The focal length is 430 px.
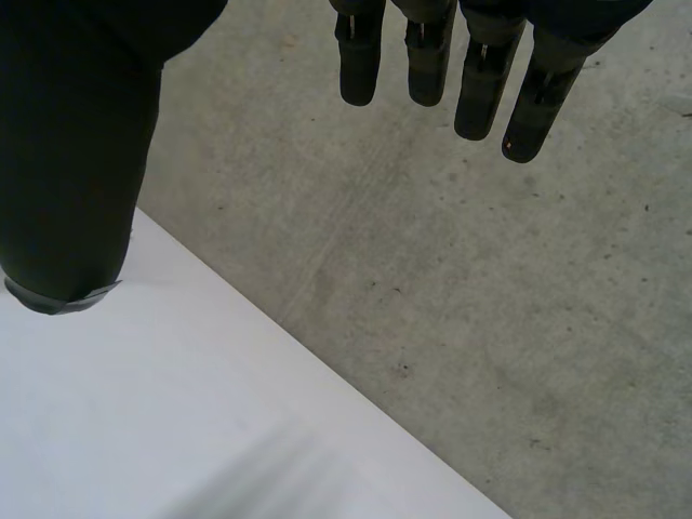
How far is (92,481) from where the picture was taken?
29.6cm

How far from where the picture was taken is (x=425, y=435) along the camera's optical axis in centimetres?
63.7

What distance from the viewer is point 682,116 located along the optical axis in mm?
527

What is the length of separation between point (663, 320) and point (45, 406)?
67.0 cm

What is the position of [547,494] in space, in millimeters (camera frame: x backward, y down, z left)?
(-579, 328, -282)

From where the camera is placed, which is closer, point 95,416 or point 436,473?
point 95,416

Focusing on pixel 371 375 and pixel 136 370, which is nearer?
pixel 136 370

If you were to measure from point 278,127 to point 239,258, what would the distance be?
238mm

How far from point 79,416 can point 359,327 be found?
41.3 cm

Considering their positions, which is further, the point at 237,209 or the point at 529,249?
the point at 237,209

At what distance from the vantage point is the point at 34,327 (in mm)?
394

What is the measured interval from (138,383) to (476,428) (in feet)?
1.502

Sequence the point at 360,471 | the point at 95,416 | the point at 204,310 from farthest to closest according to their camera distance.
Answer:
the point at 204,310
the point at 360,471
the point at 95,416

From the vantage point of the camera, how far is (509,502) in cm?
59.5

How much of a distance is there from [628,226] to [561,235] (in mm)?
79

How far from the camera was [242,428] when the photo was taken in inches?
17.06

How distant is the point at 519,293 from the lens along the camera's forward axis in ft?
1.947

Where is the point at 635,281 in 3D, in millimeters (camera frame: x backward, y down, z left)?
(-545, 33, -378)

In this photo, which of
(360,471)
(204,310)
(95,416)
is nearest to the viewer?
(95,416)

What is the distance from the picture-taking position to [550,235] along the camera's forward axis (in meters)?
0.579

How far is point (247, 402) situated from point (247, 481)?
4.34 inches

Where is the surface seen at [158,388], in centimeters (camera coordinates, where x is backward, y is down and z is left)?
(-41.5, 13.0, 18.0)

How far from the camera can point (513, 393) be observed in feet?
1.952
